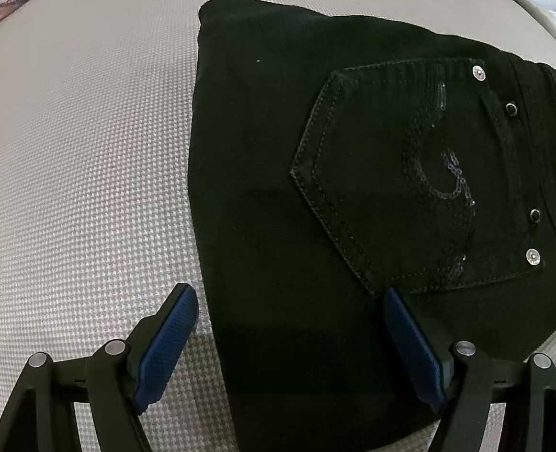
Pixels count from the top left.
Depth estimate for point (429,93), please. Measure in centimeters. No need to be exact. 13
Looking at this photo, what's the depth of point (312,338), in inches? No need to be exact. 4
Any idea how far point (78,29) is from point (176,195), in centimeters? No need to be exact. 23
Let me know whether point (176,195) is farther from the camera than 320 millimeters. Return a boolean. False
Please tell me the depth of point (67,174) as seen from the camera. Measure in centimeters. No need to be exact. 15
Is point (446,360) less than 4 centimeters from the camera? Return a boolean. False
